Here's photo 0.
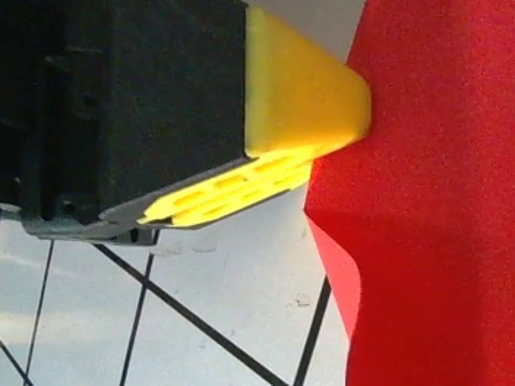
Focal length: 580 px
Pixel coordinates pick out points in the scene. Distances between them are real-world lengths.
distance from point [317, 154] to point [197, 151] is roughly 3.3 cm
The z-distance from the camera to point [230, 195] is 15.6 cm.
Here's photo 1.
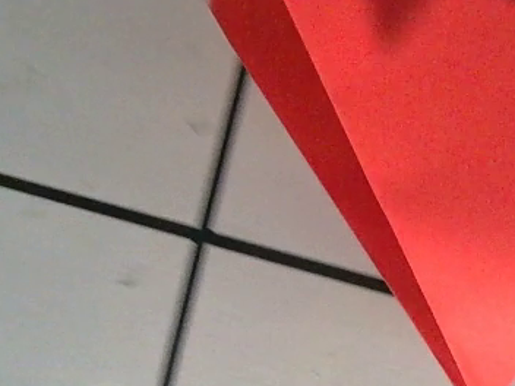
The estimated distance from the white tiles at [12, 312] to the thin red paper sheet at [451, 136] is 13.6 cm.
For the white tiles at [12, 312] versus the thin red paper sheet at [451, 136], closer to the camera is the thin red paper sheet.
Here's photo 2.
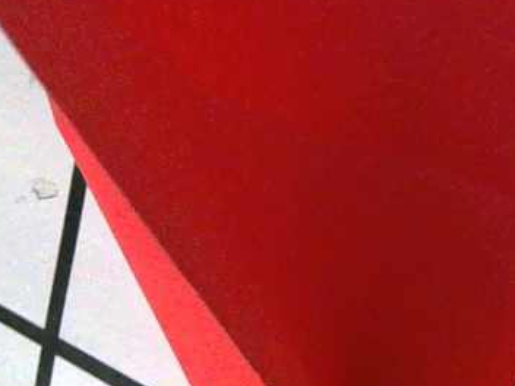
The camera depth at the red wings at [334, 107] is 8.4 cm.
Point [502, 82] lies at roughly 7.4 cm from the camera.
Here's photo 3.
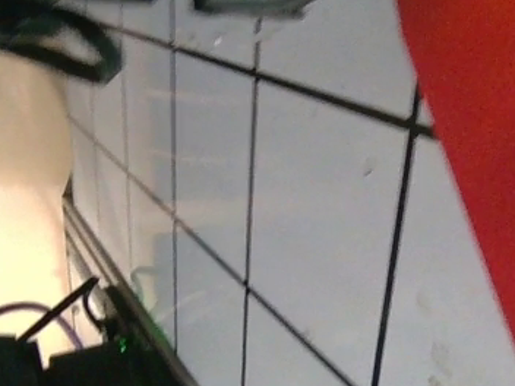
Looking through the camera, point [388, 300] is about 18.3 cm away.
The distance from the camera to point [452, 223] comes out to 15.4 cm.
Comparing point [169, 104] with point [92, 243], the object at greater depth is point [92, 243].
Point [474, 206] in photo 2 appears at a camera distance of 7.7 cm.
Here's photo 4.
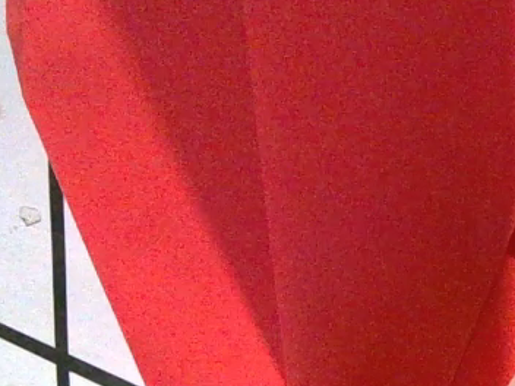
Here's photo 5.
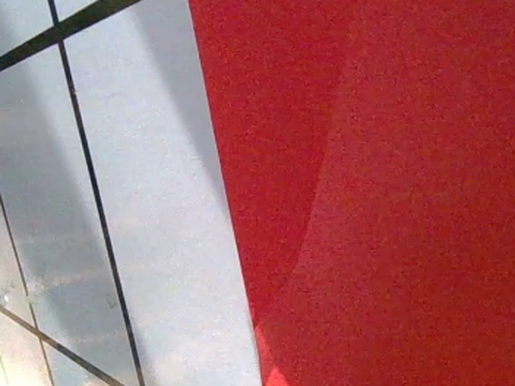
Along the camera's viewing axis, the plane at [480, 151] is 5.9 cm out.
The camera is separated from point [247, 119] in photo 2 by 8.8 cm.
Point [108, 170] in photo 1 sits 17.3 cm from the camera.
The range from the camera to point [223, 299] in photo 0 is 21.5 cm.
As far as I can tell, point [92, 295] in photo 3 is 60.6 cm from the camera.
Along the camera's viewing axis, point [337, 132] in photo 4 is 7.7 cm out.
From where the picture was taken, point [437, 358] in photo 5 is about 6.9 cm away.
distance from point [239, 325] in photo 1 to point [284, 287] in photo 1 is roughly 1.7 cm
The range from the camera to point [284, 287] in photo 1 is 16.0 cm.
